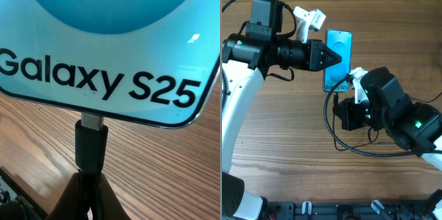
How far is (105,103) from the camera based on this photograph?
0.209 ft

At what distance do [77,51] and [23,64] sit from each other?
19mm

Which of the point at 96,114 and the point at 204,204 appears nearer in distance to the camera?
the point at 96,114

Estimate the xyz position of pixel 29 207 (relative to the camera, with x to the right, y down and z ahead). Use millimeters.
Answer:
(-165, 202, 390)

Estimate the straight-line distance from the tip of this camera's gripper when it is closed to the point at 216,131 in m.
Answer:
0.24

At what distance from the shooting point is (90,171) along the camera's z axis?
0.286 feet

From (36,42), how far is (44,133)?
0.40m

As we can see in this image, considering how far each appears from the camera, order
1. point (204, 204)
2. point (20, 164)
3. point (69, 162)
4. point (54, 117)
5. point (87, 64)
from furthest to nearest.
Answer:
point (20, 164) → point (54, 117) → point (69, 162) → point (204, 204) → point (87, 64)

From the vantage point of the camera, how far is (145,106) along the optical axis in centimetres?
6.3

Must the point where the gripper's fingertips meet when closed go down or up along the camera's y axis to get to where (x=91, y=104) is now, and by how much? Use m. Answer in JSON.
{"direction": "up", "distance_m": 0.036}

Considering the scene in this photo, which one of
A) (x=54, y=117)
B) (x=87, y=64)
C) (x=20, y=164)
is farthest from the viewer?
(x=20, y=164)

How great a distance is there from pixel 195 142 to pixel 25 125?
0.37m

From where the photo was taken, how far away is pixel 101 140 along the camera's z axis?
82 mm

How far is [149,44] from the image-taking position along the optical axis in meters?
0.06

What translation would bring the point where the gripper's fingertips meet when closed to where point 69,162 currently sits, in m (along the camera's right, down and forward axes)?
(-0.071, 0.069, 0.293)

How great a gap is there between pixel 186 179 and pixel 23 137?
1.186ft

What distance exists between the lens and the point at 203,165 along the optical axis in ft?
0.93

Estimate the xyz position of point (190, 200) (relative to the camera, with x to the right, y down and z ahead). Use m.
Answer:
(0.109, 0.125, 0.284)

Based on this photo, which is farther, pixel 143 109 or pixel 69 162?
pixel 69 162

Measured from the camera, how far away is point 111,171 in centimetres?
34.4

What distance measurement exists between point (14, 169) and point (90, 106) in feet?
1.57

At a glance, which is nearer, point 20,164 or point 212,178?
point 212,178

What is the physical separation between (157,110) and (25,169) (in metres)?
0.46

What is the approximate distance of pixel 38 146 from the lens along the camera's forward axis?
17.07 inches

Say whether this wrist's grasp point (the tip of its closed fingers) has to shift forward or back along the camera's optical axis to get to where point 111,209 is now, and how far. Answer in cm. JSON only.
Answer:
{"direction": "back", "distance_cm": 3.3}

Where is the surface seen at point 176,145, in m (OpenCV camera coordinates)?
(0.096, 0.052, 0.302)

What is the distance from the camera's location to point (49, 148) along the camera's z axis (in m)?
0.42
